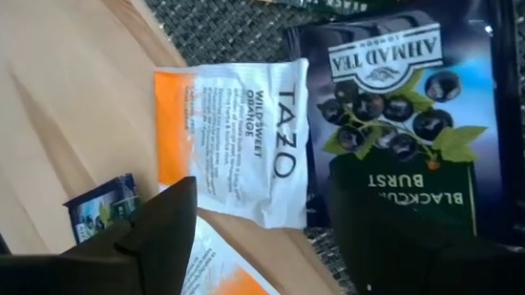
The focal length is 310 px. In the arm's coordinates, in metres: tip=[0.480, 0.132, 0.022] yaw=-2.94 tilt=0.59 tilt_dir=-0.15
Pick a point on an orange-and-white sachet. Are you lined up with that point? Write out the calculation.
Orange-and-white sachet: pixel (232, 144)
Where the gripper would land: (280, 179)
Offset right in the picture ≈ -0.022 m
Offset up in the picture ≈ 0.012 m
Picture right, in the arm's axes = (cos(yaw), sin(yaw)) = (cos(-2.94), sin(-2.94)) = (-0.980, -0.200)
Picture up, in the arm's axes = (-sin(yaw), cos(yaw)) = (0.200, -0.980)
Move = offset right · picture right + offset up · picture up = -0.022 · (-0.980, -0.200) + 0.012 · (0.200, -0.980) = (0.024, -0.007) m
Target = tip + move = (0.480, 0.132) + (0.024, -0.007) = (0.504, 0.125) m
Distance to move = √(0.024² + (-0.007)²) = 0.025 m
Lined up (within 0.02 m)? 0.025 ≥ 0.02, so no
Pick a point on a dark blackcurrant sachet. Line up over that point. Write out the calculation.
Dark blackcurrant sachet: pixel (404, 96)
Where the gripper would land: (280, 179)
Offset right in the picture ≈ 0.039 m
Offset up in the picture ≈ 0.033 m
Picture right, in the arm's axes = (cos(yaw), sin(yaw)) = (cos(-2.94), sin(-2.94)) = (-0.980, -0.200)
Picture up, in the arm's axes = (-sin(yaw), cos(yaw)) = (0.200, -0.980)
Move = offset right · picture right + offset up · picture up = 0.039 · (-0.980, -0.200) + 0.033 · (0.200, -0.980) = (-0.032, -0.040) m
Target = tip + move = (0.480, 0.132) + (-0.032, -0.040) = (0.448, 0.092) m
Distance to move = √((-0.032)² + (-0.040)²) = 0.051 m
Lined up to begin with (within 0.02 m)? 0.051 ≥ 0.02, so no
